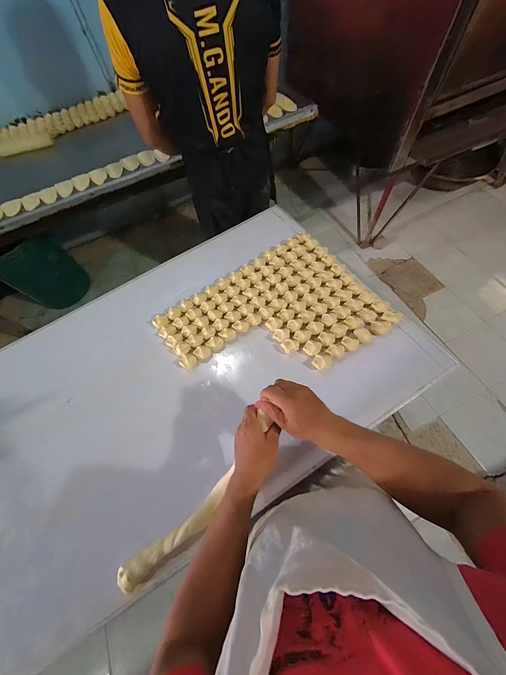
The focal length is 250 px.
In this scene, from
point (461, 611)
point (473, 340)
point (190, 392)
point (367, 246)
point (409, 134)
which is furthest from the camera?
point (367, 246)

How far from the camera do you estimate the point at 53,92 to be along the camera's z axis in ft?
4.763

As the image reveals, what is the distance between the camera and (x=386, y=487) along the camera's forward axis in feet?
1.250

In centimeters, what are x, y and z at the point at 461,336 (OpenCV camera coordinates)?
(121.4, -0.6, 145.1)

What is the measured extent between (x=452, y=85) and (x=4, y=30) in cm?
215.3

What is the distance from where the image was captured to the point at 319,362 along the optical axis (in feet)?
2.098

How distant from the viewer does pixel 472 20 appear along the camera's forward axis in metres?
0.881

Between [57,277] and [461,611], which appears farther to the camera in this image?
[57,277]

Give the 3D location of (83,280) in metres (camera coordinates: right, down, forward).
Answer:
(-1.455, -0.489, 2.143)

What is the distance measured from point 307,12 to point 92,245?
227.8cm

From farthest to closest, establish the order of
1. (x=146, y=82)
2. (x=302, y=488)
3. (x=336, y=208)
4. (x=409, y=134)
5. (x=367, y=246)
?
(x=336, y=208)
(x=367, y=246)
(x=409, y=134)
(x=146, y=82)
(x=302, y=488)

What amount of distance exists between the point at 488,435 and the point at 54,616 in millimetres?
1782

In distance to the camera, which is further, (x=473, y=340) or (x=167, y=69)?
(x=473, y=340)

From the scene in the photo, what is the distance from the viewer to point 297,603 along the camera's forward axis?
0.865 ft

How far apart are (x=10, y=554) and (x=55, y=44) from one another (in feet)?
7.257

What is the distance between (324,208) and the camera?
2247 millimetres

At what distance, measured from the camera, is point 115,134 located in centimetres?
141.5

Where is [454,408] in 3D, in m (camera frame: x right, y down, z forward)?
(1.096, 0.385, 1.352)

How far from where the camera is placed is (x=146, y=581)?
0.500 m

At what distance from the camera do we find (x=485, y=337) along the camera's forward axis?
1403mm

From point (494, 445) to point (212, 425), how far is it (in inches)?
58.61

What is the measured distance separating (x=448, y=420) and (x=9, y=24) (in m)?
3.010

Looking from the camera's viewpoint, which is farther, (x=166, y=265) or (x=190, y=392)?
(x=166, y=265)
